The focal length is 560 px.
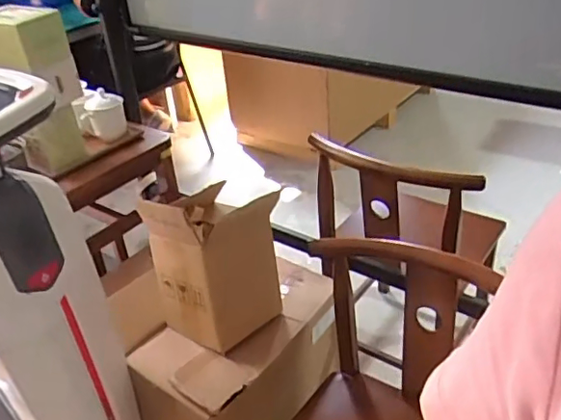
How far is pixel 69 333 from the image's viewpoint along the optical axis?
3.158ft

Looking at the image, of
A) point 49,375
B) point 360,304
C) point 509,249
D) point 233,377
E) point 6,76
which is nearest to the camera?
point 6,76

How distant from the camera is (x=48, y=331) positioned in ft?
3.046

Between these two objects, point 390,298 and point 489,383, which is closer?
point 489,383

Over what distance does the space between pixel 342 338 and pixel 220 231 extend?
0.380 m

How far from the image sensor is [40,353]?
0.934 m

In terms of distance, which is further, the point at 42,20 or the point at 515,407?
the point at 42,20

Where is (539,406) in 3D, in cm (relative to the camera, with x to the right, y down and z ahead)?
(9.9, 7.6, 21.5)

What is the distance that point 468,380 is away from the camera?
25.3cm

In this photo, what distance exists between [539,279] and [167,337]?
1050 mm

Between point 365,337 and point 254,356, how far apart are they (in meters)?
0.752

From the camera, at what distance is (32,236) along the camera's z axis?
0.824 m

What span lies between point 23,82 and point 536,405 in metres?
0.806

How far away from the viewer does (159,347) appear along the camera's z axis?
3.738ft

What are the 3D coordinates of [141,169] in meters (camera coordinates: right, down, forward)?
(-0.373, -0.110, 1.506)

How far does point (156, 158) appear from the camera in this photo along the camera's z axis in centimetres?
155.3

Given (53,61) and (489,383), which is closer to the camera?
(489,383)

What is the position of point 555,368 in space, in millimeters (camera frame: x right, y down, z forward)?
(102, 59, 208)

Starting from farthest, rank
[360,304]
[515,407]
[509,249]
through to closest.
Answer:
[509,249] → [360,304] → [515,407]

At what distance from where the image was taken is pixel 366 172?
1304 millimetres

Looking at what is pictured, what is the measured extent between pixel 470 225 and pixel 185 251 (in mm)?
928

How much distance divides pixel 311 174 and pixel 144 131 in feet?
4.954

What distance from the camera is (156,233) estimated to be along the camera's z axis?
1136 millimetres
